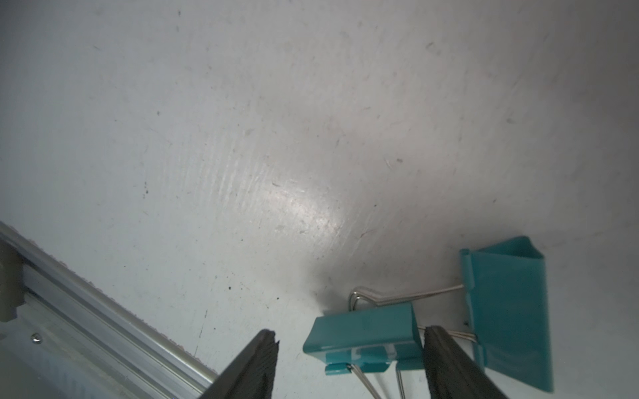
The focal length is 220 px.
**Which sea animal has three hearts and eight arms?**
The octopus has three hearts and eight arms.

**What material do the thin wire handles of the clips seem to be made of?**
Metal

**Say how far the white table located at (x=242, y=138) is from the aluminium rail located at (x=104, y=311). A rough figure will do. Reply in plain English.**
Looks like 0.17 metres.

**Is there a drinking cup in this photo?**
No, there isn't

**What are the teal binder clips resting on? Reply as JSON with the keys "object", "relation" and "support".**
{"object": "teal binder clips", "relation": "on", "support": "white surface"}

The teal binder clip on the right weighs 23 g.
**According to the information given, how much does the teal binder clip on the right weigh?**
23 g

